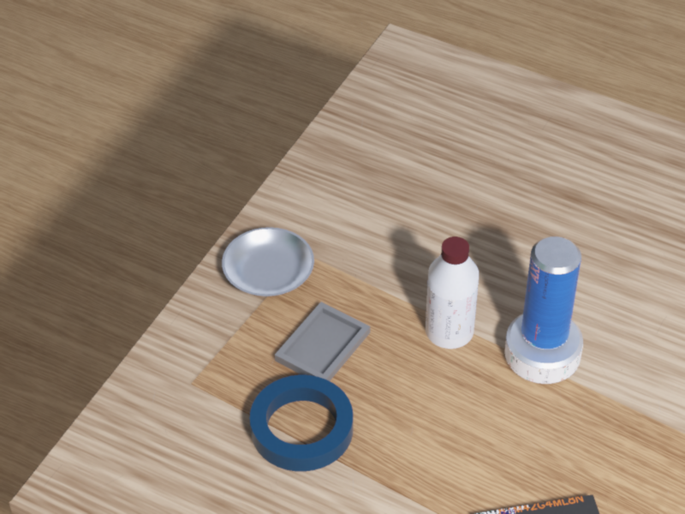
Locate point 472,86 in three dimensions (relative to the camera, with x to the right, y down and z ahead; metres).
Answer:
(0.171, -0.224, 2.109)

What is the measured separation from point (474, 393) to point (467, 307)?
95mm

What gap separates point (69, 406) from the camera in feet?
9.346

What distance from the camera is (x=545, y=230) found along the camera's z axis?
1936 mm

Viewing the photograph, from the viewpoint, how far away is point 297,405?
1758 millimetres

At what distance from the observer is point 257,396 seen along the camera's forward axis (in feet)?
5.697

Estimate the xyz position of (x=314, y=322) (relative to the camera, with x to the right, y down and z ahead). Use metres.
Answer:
(-0.032, 0.075, 1.833)

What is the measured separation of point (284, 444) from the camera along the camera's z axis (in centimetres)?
169.4

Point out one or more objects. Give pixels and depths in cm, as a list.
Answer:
- bowl [268, 261]: 189.5 cm
- can [550, 292]: 168.8 cm

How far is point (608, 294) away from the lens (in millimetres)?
1866

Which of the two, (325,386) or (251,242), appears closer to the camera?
(325,386)

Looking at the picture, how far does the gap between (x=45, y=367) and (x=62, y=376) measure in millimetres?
39

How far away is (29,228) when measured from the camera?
314.1 centimetres

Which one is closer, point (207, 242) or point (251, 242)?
point (251, 242)

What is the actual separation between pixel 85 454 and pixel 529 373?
0.492 meters

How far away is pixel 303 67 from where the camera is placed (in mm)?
3457

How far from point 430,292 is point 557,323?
0.144 meters

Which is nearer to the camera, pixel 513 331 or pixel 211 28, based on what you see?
pixel 513 331
